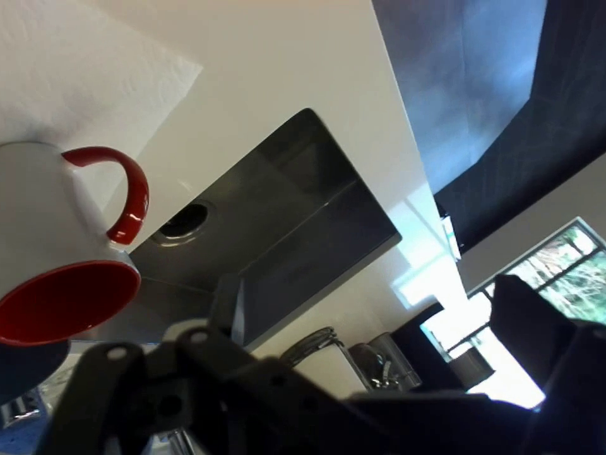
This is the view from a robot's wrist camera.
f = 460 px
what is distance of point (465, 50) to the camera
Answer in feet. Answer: 6.7 feet.
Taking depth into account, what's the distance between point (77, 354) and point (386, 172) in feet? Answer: 1.5 feet.
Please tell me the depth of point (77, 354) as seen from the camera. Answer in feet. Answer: 1.9 feet.
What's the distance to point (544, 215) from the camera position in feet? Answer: 14.0 feet.
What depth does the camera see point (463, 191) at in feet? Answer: 11.3 feet.
